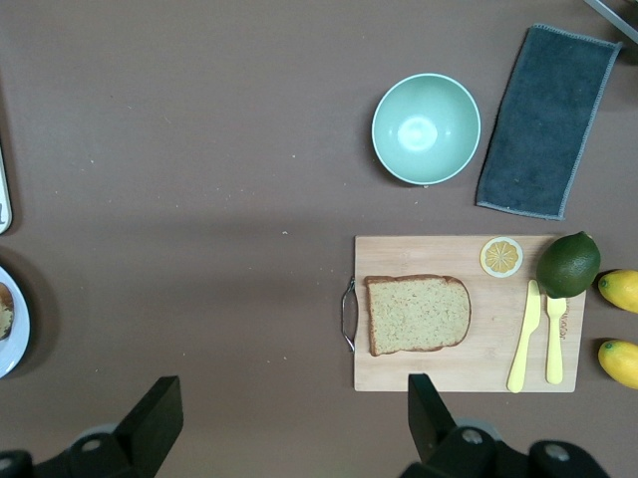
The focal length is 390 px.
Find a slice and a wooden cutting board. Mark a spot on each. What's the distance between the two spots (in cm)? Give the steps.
Slice: at (420, 313), depth: about 53.9 cm
Wooden cutting board: at (475, 365), depth: about 56.9 cm
Gap across the image: about 12.3 cm
Depth gap = 56.9 - 53.9 = 3.0 cm
Straight-line distance = sqrt(gap across the image^2 + depth gap^2) = sqrt(12.3^2 + 3.0^2) = 12.7 cm
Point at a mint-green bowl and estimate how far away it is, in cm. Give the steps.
Pixel: (426, 123)
Opposite edges: (426, 74), (426, 183)
Size in the image = 183 - 74 = 109 px
True size: about 13.5 cm
Depth = focal length * true size / size in the image = 390 * 13.5 / 109 = 48.3 cm
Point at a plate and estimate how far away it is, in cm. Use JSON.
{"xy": [21, 316], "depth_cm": 55.1}
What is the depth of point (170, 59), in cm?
51.5
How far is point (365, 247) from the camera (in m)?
0.544
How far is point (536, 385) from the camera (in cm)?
56.9
